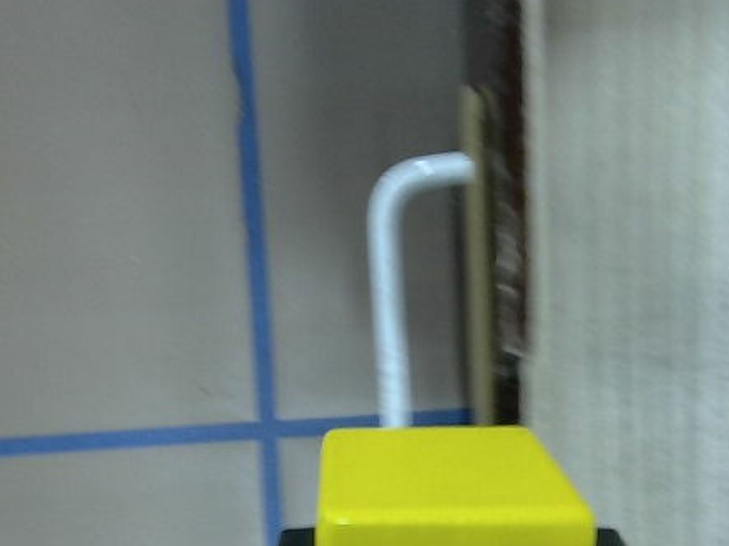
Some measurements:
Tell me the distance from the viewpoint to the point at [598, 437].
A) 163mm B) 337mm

B

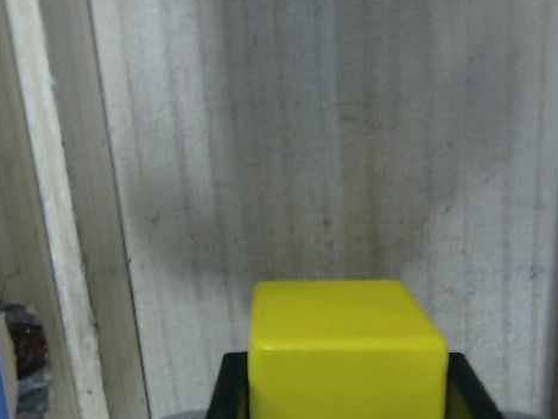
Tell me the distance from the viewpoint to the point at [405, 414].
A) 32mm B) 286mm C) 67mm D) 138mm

D

